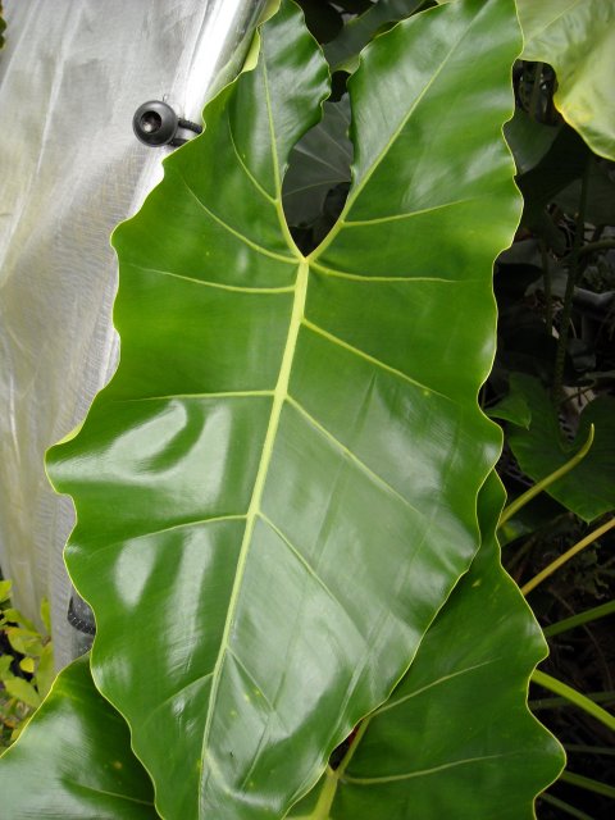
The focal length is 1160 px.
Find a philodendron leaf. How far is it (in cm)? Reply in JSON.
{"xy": [454, 714], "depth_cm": 80.8}
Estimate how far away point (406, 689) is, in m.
0.835
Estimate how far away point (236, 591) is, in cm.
76.5
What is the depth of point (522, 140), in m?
1.089
